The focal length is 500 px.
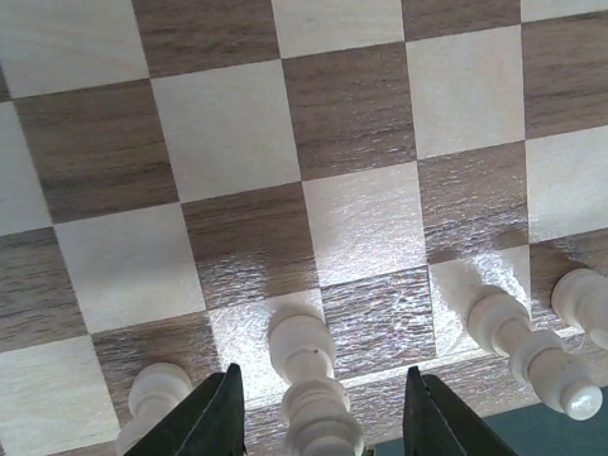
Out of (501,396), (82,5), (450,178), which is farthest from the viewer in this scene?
(501,396)

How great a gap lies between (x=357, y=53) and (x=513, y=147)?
49 millimetres

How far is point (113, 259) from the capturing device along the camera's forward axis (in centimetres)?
12.5

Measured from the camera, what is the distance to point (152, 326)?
0.131 meters

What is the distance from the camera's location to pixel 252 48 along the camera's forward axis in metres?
0.116

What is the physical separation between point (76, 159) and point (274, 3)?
59mm

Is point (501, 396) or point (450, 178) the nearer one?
point (450, 178)

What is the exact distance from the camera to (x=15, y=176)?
117 millimetres

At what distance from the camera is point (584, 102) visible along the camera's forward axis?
129 millimetres

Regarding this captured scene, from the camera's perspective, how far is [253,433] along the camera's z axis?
14.4cm

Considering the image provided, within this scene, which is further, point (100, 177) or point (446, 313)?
point (446, 313)

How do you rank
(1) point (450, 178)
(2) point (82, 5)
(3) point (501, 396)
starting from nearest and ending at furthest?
(2) point (82, 5) → (1) point (450, 178) → (3) point (501, 396)

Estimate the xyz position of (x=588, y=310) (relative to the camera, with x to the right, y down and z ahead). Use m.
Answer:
(0.076, 0.022, 0.129)

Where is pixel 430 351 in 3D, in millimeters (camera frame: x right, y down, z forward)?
(37, 36, 144)

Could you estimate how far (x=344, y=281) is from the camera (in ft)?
0.442

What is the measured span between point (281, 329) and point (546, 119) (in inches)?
3.56

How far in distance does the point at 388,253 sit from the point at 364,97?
42mm

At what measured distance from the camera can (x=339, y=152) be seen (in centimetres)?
12.5

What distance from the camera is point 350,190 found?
12.8cm

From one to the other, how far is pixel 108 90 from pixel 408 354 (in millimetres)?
106

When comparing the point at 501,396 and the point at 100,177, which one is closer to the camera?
the point at 100,177

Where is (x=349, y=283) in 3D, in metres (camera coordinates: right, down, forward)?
(0.012, 0.015, 0.135)

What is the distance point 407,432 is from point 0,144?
0.355ft
